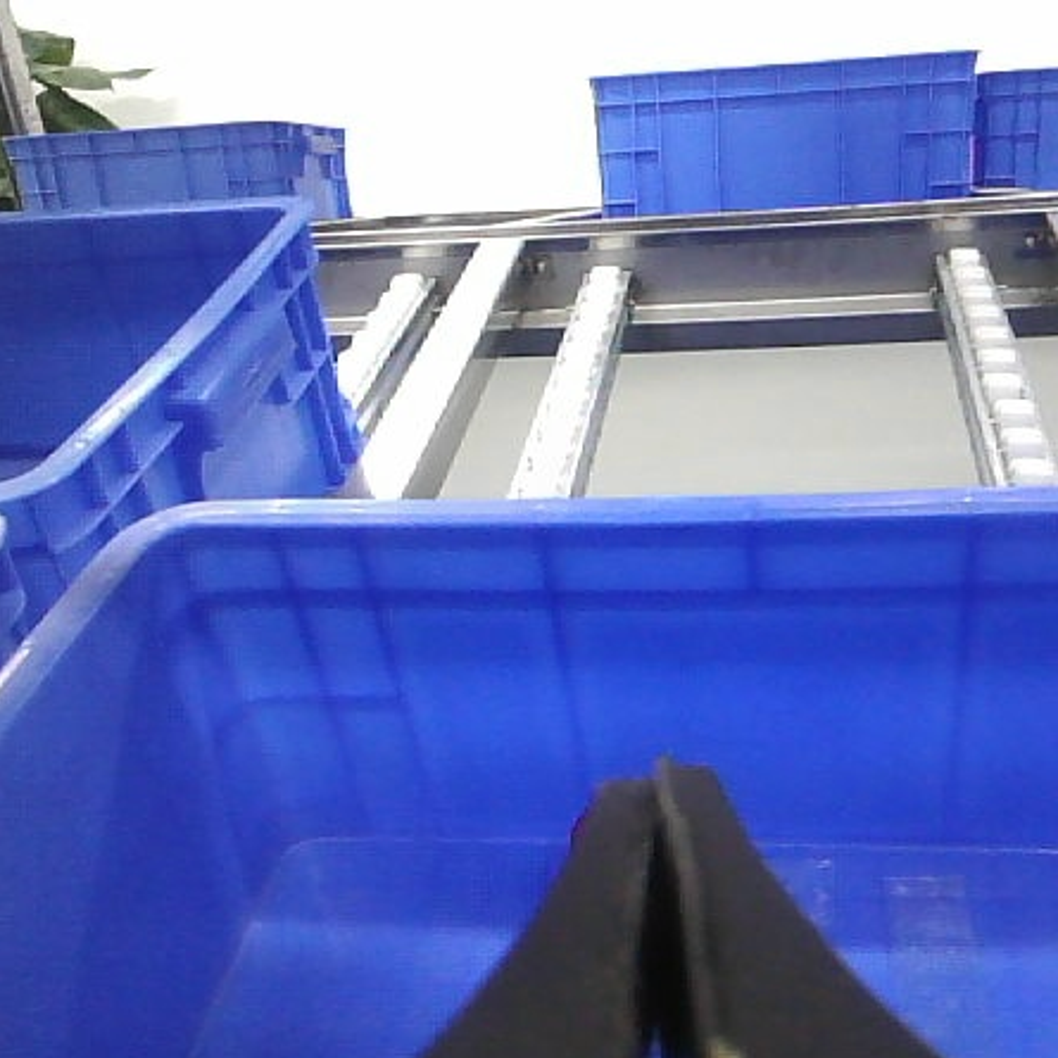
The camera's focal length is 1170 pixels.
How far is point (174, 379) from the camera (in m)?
0.517
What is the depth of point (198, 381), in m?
0.536
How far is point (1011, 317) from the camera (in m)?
1.011
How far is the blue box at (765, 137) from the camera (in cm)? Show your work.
Actual size ≈ 42.4 cm
Endpoints: (599, 149), (972, 123)
Size in the image = √((972 − 599)² + (149 − 123)²) = 374 px
Distance from the camera = focal length × actual size / size in the image = 1170 × 42.4 / 374 = 132.6 cm
